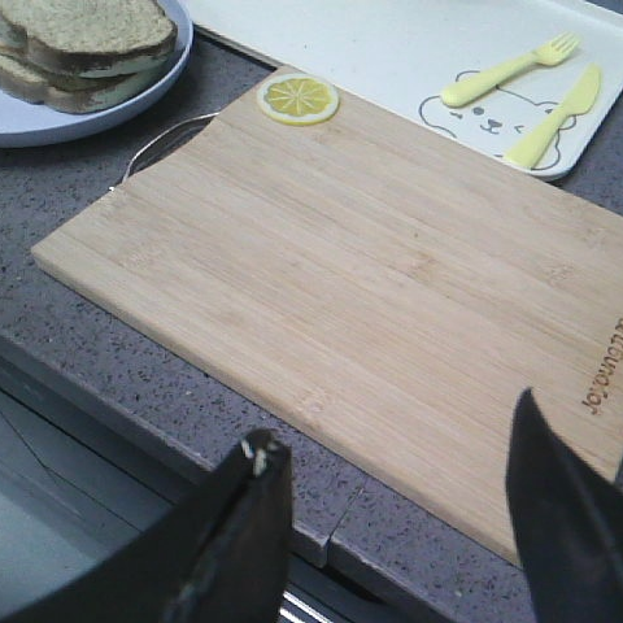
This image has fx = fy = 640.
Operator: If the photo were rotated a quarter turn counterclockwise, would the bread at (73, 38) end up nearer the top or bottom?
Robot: bottom
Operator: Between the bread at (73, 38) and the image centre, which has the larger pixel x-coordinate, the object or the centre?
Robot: the centre
